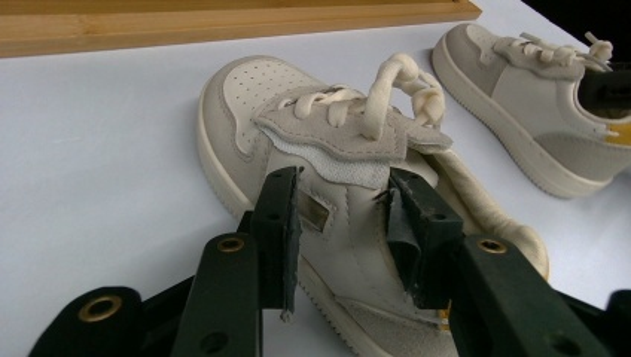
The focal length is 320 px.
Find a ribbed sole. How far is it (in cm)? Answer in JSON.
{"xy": [543, 170], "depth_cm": 22.2}
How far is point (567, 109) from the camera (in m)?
0.202
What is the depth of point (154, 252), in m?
0.129
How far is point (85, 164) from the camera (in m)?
0.141
